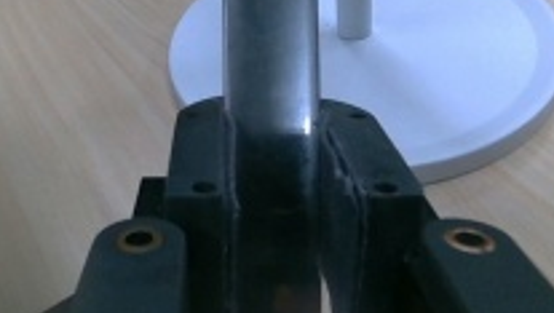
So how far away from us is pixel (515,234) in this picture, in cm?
That's 23.8 cm.
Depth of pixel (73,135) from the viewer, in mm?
About 300 mm from the camera.
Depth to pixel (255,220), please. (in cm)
It's 8.5 cm away.
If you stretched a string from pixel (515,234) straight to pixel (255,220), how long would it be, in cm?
~18.2 cm
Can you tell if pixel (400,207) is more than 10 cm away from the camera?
No
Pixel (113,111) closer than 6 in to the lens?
No
